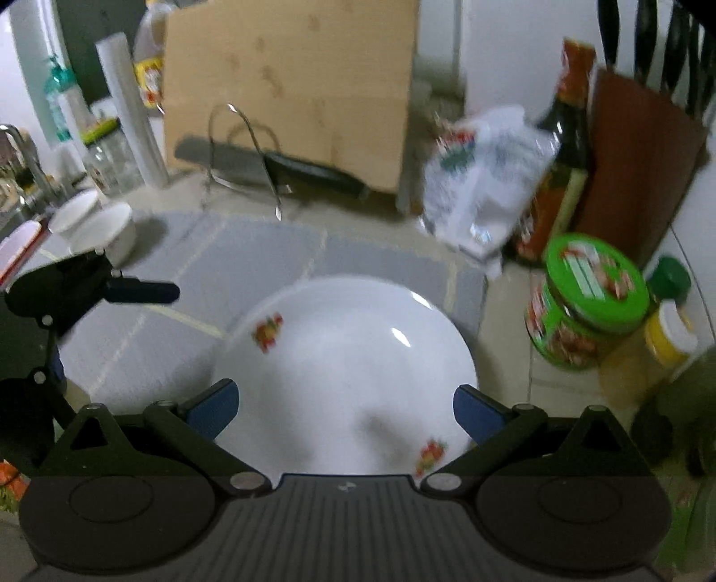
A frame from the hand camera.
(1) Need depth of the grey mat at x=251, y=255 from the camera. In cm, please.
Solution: roughly 36.1 cm
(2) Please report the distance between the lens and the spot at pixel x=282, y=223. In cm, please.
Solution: roughly 39.3 cm
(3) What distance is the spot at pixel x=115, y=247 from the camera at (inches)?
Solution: roughly 13.7 in
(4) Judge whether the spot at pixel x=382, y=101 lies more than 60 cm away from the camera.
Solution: no
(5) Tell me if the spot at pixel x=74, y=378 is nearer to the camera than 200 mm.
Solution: no
